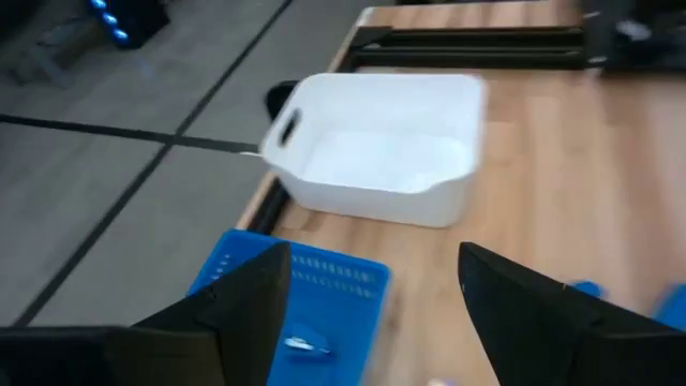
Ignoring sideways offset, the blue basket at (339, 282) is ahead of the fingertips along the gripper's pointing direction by 6.1 in.
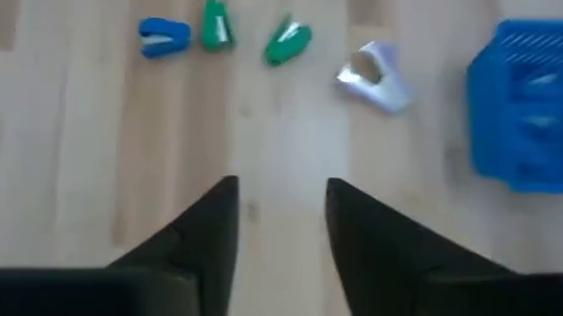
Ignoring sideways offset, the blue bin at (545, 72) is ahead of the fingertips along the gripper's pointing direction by 7.9 in.
